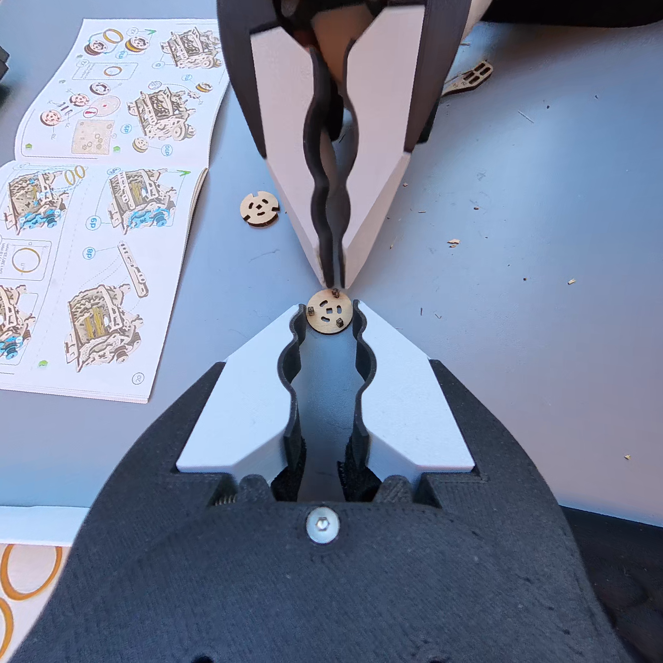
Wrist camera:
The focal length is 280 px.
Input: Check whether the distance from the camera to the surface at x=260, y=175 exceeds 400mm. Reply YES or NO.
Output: NO
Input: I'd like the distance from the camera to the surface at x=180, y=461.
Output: 64mm
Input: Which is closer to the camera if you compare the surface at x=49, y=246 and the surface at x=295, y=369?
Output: the surface at x=295, y=369
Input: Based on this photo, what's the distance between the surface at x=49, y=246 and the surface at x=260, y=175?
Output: 137mm
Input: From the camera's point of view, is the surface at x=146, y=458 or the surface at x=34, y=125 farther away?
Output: the surface at x=34, y=125
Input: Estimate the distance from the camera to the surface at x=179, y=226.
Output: 171mm
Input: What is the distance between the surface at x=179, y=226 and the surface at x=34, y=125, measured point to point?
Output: 146mm
